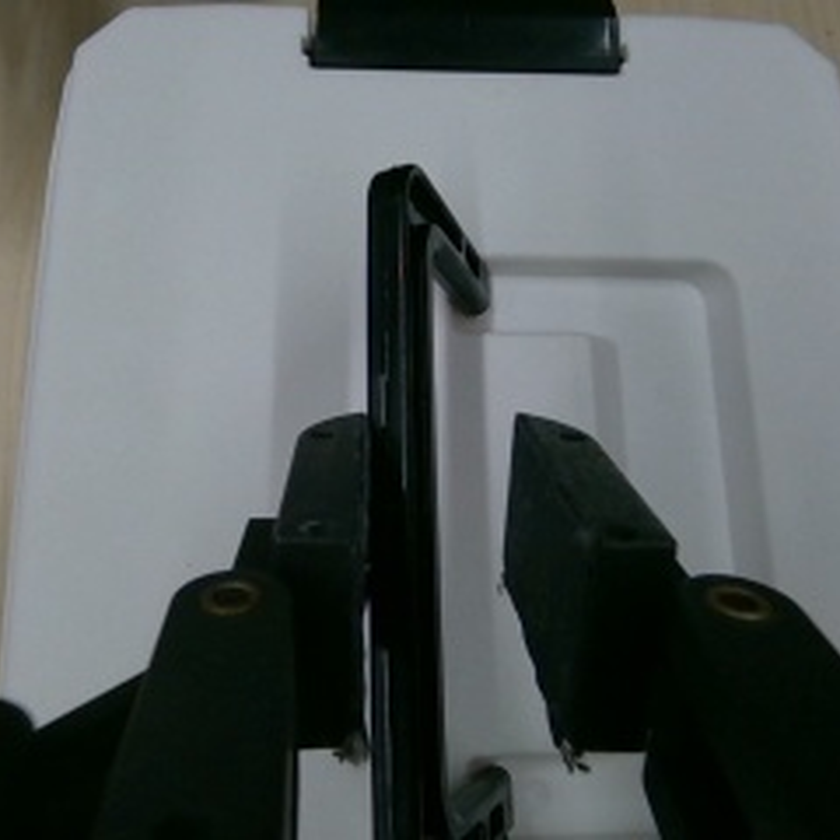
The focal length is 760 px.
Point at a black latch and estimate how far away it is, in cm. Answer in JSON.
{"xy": [491, 36], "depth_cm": 17.5}
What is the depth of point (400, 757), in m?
0.09
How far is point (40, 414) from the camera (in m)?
0.15
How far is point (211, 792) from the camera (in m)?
0.05
